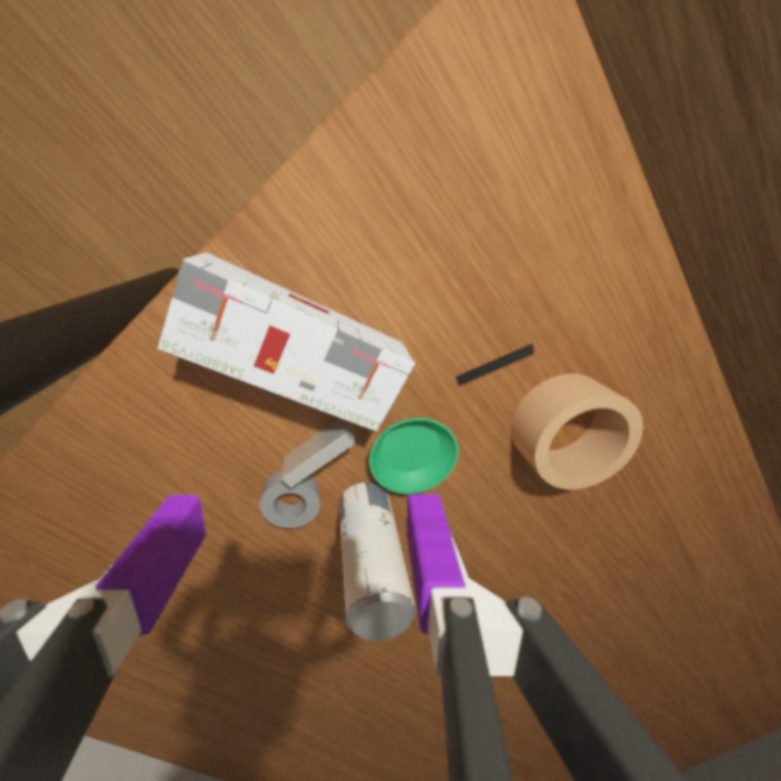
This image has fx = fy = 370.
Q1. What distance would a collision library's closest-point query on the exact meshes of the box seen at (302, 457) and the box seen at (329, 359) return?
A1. 2.1 cm

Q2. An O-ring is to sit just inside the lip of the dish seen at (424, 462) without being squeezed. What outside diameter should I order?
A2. 8.2 cm

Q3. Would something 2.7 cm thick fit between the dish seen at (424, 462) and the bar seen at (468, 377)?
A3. Yes

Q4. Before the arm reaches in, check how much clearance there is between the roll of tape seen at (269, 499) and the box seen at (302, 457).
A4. 0.6 cm

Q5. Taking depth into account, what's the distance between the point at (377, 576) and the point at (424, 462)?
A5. 13.0 cm

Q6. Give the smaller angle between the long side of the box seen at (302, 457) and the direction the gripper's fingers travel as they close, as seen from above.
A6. 36 degrees

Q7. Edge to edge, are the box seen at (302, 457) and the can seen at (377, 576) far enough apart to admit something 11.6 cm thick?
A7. No

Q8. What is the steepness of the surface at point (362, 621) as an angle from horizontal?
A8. 1 degree

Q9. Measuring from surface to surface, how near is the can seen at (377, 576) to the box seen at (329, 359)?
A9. 9.0 cm

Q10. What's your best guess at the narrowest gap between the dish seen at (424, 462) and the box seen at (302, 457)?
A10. 2.1 cm

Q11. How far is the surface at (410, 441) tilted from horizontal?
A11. 0 degrees

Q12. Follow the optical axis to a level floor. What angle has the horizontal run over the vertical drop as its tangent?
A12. 26 degrees

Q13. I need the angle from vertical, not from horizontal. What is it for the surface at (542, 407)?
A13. 0 degrees

